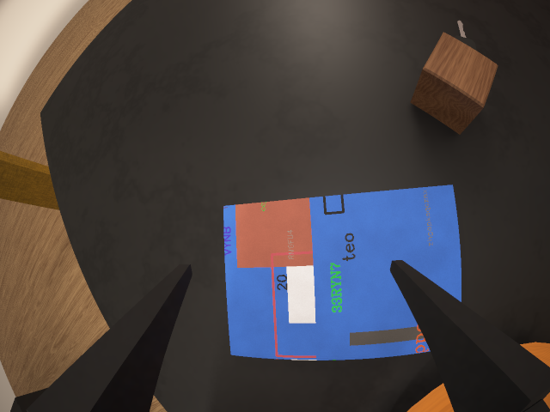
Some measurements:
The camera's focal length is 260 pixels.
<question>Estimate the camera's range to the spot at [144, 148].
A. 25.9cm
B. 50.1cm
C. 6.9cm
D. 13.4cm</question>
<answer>A. 25.9cm</answer>
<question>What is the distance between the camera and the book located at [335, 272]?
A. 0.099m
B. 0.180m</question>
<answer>B. 0.180m</answer>
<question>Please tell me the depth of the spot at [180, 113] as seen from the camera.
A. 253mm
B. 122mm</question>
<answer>A. 253mm</answer>
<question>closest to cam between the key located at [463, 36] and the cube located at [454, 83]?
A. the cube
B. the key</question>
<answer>A. the cube</answer>
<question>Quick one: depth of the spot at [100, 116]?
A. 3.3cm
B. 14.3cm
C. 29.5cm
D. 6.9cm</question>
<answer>C. 29.5cm</answer>
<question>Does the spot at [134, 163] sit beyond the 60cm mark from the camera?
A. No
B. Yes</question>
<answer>A. No</answer>
